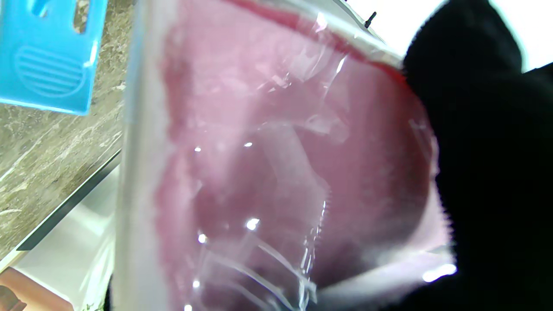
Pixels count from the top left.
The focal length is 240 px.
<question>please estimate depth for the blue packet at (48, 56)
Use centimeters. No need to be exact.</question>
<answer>about 8 cm</answer>
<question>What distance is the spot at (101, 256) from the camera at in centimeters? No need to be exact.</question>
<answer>about 48 cm</answer>
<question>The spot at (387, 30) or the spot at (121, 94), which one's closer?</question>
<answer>the spot at (121, 94)</answer>
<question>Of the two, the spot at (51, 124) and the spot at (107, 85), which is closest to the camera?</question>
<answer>the spot at (51, 124)</answer>
